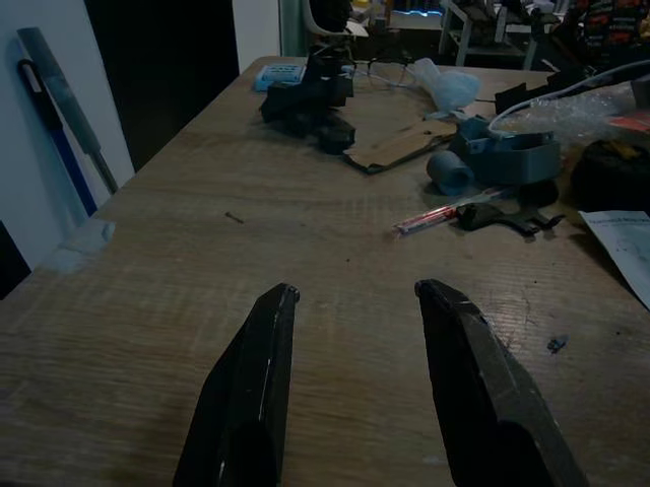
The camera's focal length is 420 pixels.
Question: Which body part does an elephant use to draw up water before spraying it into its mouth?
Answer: Its trunk

Question: Could you estimate how far the red pen seen at (440, 214) is from the camera? (in mm)
Answer: Around 315mm.

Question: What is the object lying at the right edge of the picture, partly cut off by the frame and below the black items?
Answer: It is a sheet of white paper with printing on it.

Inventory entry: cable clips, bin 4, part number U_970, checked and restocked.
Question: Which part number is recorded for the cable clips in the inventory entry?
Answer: U_970

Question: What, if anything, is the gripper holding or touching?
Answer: Nothing; the jaws are open and empty.

Question: What's the distance between the spot at (275, 222) and the red pen seen at (440, 214)? (in mm)
Answer: Straight line: 123mm.

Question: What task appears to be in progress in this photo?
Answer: No clear task; the gripper is poised over a cluttered table.

Question: depth from camera for the spot at (458, 307)
(in mm)
Answer: The depth is 88mm.

